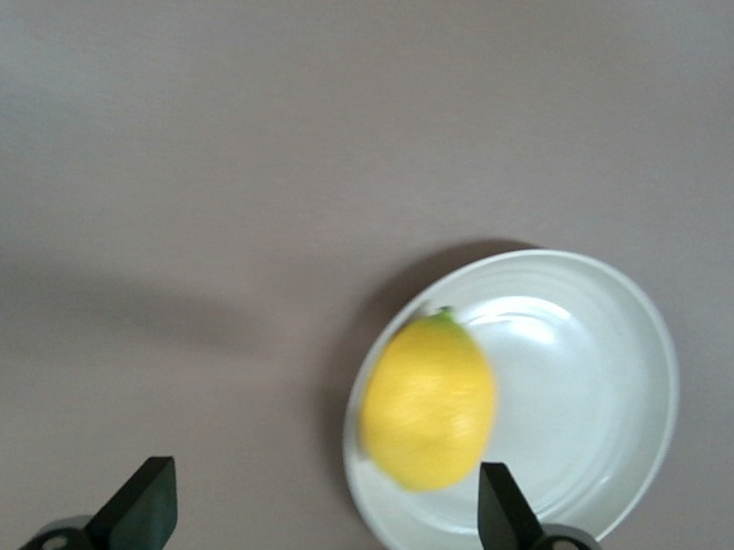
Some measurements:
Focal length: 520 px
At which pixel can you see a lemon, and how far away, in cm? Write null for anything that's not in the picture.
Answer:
(x=426, y=405), 23 centimetres
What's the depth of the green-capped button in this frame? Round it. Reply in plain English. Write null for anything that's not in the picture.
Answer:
null
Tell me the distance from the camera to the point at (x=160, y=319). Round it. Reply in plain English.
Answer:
Along the camera's viewing axis, the point at (x=160, y=319) is 25 centimetres out.
